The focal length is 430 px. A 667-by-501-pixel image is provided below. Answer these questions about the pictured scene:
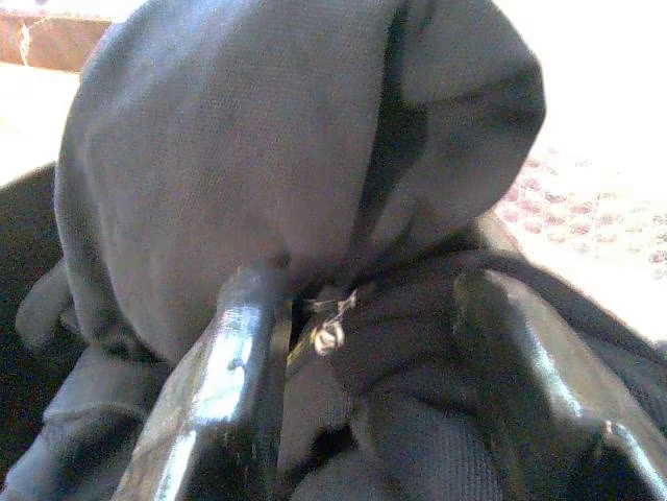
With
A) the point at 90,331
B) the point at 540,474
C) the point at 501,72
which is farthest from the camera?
the point at 90,331

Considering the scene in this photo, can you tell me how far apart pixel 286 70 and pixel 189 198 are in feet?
0.127

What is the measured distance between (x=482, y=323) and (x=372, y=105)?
0.158 ft

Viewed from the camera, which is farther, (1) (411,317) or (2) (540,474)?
(1) (411,317)

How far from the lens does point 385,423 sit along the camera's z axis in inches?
3.85

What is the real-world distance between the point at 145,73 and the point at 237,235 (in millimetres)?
45

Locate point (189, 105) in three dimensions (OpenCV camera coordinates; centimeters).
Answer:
(-3.2, -3.1, 9.2)

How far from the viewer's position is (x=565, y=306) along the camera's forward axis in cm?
9.0

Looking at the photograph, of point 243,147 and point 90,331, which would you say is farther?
point 90,331

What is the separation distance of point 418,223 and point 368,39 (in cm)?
4.9

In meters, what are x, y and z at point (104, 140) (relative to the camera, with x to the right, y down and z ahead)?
(-0.061, -0.028, 0.110)

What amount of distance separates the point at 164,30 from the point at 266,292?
0.234ft

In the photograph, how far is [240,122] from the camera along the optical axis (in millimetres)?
88

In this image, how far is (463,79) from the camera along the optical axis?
3.38 inches

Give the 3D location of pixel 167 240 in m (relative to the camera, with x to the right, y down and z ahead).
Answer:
(-0.045, -0.002, 0.112)

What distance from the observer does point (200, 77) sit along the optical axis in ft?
0.289

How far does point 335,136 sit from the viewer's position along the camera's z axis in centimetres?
8.5

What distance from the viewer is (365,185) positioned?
10.2 centimetres

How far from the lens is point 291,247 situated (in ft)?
0.335

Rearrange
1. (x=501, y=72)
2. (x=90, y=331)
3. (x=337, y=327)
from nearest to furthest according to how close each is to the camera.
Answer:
(x=501, y=72)
(x=337, y=327)
(x=90, y=331)

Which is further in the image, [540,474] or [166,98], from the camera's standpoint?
[166,98]

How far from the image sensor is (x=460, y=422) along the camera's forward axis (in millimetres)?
86
